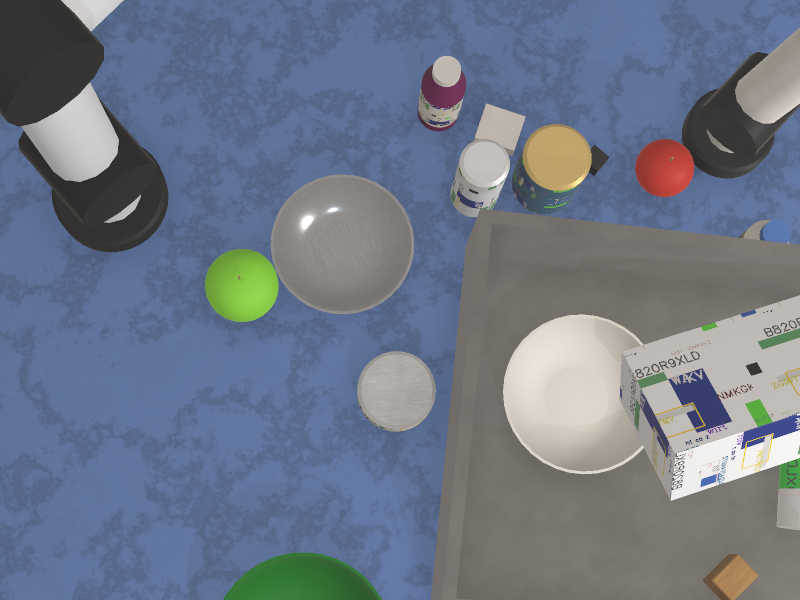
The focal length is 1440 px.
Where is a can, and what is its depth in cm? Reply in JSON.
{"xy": [479, 177], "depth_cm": 149.9}
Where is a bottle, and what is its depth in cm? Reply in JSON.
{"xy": [441, 94], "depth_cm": 153.9}
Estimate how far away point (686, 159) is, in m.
1.594
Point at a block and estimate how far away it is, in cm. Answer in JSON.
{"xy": [500, 127], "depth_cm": 162.8}
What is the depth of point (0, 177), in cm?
161.5
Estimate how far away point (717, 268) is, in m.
1.543
